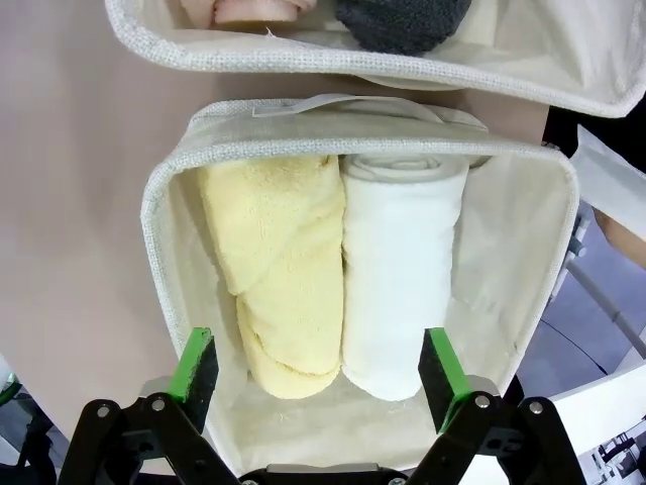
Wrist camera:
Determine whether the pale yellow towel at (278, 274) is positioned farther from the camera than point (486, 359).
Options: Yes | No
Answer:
No
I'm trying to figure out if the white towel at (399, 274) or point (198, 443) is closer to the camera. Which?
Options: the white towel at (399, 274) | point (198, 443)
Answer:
point (198, 443)
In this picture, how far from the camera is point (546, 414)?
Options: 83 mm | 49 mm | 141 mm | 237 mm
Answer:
83 mm
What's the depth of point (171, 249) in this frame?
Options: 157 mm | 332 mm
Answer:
157 mm
